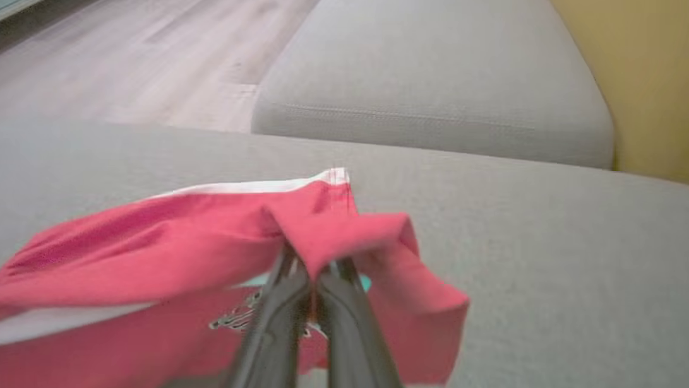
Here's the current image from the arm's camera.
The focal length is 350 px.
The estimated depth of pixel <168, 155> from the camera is 399 millimetres.
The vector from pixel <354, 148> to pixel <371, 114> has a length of 135 millimetres.
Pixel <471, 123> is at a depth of 513 millimetres.
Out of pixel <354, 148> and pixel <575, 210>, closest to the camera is pixel <575, 210>.
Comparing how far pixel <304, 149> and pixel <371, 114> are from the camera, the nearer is pixel <304, 149>.
